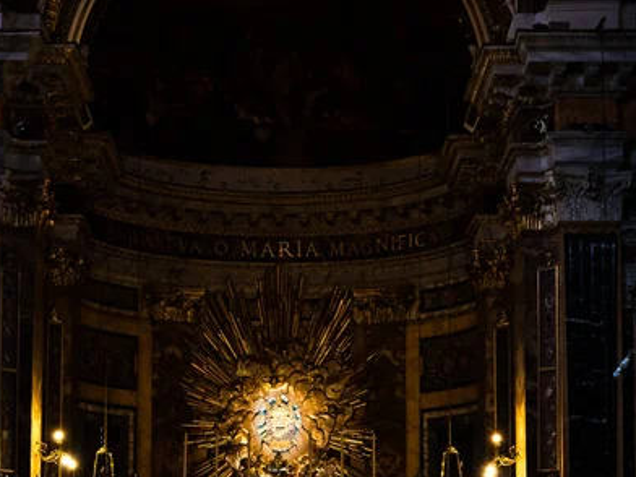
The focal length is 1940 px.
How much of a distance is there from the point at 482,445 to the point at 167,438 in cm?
520

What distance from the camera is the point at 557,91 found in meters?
23.9

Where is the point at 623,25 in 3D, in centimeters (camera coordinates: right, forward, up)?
(371, 2367, 259)

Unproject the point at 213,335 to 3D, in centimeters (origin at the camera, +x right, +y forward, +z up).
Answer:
(-165, 3067, -153)

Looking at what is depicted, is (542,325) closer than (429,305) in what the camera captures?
Yes

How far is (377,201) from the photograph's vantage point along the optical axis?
101 feet

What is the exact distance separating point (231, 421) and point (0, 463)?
24.6 ft

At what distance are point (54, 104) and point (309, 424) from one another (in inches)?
311

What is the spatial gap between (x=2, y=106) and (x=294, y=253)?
858 cm

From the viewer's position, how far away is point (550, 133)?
77.5 feet

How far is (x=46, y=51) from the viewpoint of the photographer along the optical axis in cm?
2411

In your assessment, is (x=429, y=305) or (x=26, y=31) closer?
(x=26, y=31)

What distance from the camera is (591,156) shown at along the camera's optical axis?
23.6m

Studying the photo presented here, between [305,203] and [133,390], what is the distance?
13.5 ft

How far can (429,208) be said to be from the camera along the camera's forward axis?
30.1 metres

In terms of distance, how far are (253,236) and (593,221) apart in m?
8.90

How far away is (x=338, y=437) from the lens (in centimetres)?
3048

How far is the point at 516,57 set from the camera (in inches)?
970

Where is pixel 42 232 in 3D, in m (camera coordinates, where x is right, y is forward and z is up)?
(-3.58, 25.24, 0.07)

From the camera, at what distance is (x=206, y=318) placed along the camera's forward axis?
30.7 metres
